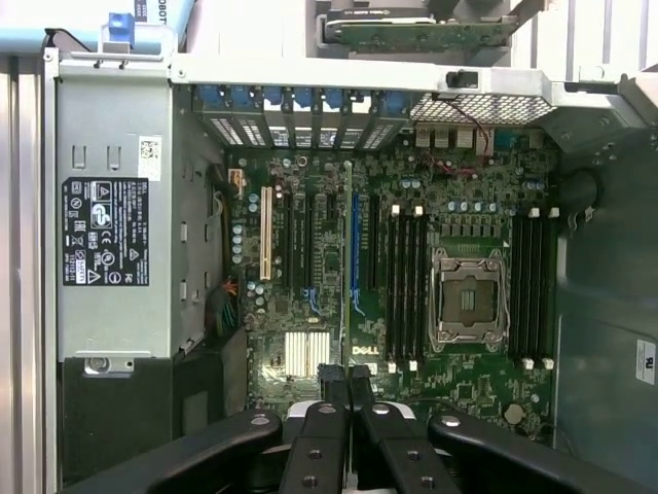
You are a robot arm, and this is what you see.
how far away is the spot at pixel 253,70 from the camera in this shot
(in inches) 9.3 inches
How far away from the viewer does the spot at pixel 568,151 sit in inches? 13.7 inches
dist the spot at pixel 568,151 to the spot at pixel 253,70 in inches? 10.9 inches
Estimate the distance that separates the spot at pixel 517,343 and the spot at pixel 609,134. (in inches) 8.2 inches
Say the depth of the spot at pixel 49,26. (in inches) 14.2 inches
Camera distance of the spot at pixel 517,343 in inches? 15.8 inches
